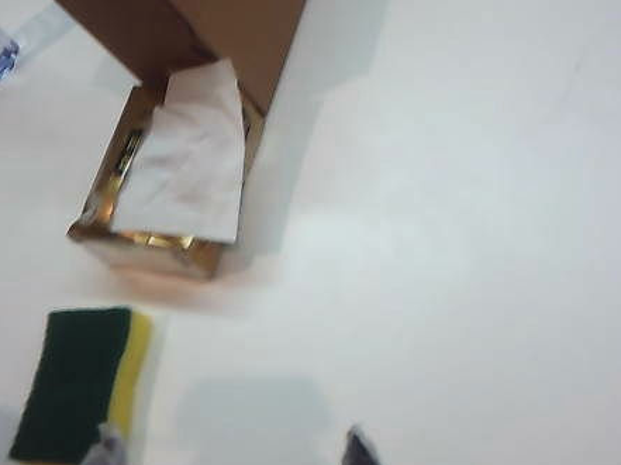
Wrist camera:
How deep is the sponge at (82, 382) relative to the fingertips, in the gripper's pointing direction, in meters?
0.230 meters.
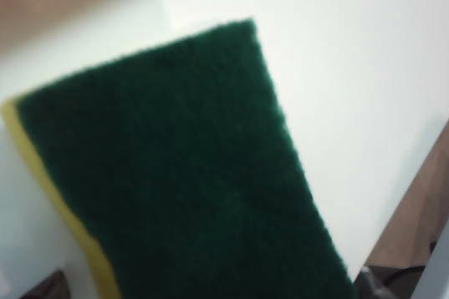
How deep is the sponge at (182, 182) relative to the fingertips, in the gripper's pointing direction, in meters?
0.035 meters.
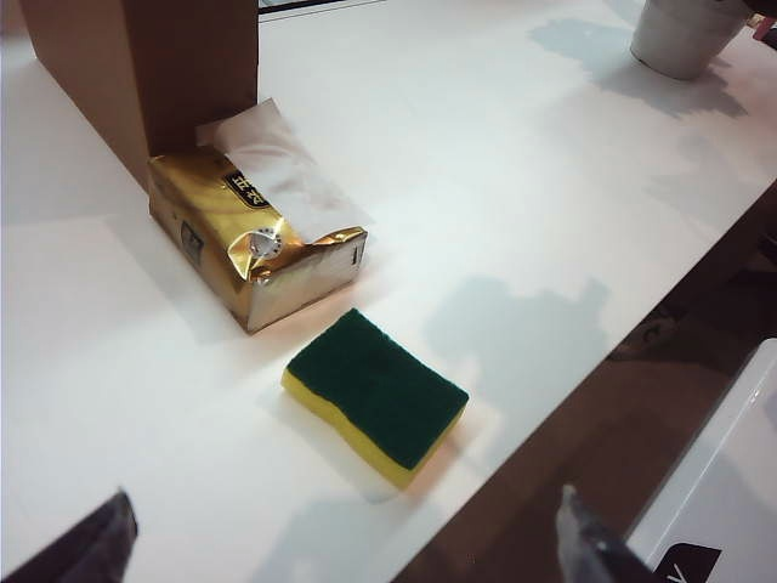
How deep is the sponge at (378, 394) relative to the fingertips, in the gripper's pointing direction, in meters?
0.210 meters.
